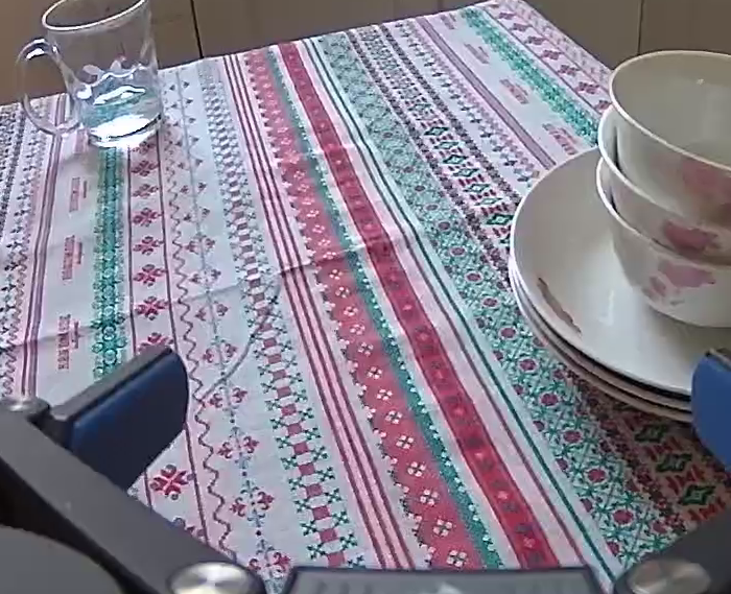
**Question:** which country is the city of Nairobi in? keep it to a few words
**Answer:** Nairobi is in Kenya

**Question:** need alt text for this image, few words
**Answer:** Gripper view of a table with dishes

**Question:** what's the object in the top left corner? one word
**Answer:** Mug

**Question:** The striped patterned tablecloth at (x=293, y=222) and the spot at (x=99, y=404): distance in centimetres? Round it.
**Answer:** 33

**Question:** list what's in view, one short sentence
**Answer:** A glass mug, a stack of plates with bowls on top, a patterned tablecloth and parts of a gripper are in view.

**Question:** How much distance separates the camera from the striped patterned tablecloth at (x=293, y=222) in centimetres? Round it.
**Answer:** 45

